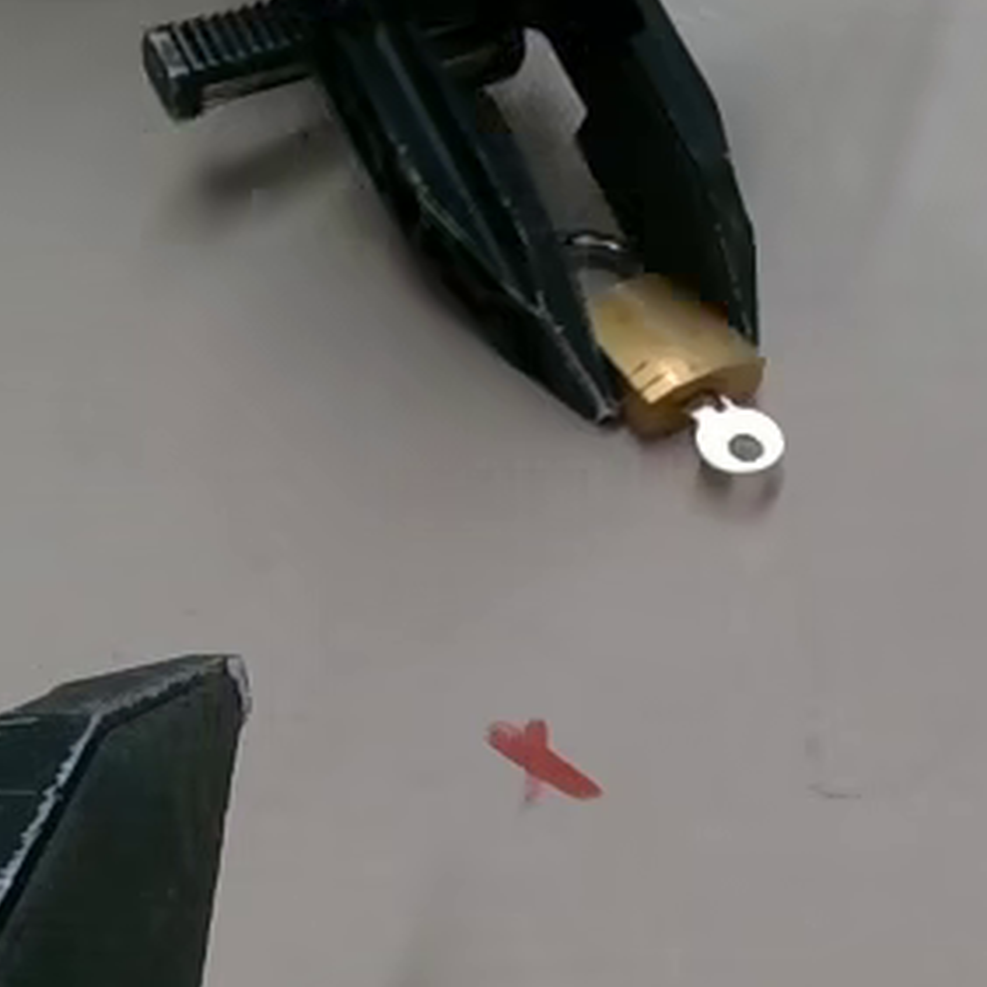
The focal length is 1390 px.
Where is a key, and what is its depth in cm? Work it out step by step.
Pixel: (736, 435)
Opposite edges: (694, 439), (782, 439)
Size in pixels = 782 - 694 = 88 px
True size ≈ 1.3 cm
Distance = focal length * true size / size in pixels = 1390 * 1.3 / 88 = 20.5 cm
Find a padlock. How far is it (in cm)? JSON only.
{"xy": [666, 355], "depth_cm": 20.9}
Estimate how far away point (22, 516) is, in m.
0.197
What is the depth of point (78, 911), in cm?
6.9
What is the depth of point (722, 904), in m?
0.168
